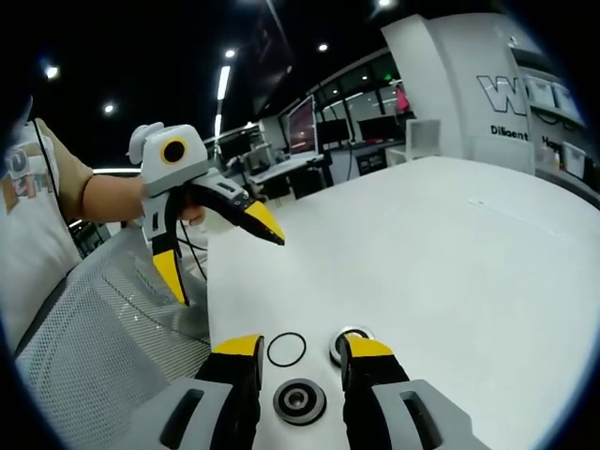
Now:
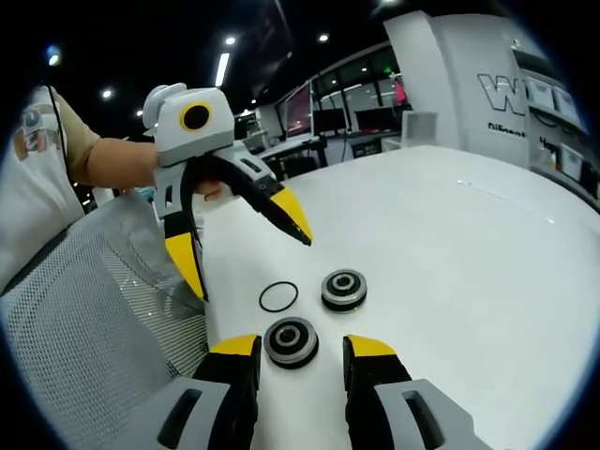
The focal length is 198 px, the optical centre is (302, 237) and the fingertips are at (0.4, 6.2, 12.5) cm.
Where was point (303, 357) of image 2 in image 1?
[312, 417]
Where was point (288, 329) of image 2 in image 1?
[296, 392]
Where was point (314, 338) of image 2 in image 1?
[322, 398]
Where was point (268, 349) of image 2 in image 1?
[278, 409]
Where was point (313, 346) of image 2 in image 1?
[321, 405]
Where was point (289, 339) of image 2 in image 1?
[297, 403]
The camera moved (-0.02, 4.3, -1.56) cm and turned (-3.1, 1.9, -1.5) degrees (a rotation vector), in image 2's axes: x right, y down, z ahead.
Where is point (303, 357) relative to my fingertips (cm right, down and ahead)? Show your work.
Same point in image 1: (312, 417)
Lens distortion: too large to triangulate
Depth: about 12.6 cm
Right of the camera: about 0.1 cm
Down from the camera: about 8.7 cm
Offset = (right, down, depth) - fingertips = (0.1, 8.7, 12.6) - (0.4, 6.2, 12.5) = (-0.3, 2.5, 0.1) cm
Between the fingers? no
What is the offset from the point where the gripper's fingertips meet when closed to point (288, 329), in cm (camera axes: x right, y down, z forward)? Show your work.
Same point in image 1: (296, 392)
Lens distortion: too large to triangulate
Depth: about 14.3 cm
Right of the camera: about -1.1 cm
Down from the camera: about 7.1 cm
Offset = (right, down, depth) - fingertips = (-1.1, 7.1, 14.3) - (0.4, 6.2, 12.5) = (-1.5, 0.9, 1.8) cm
Between the fingers? no
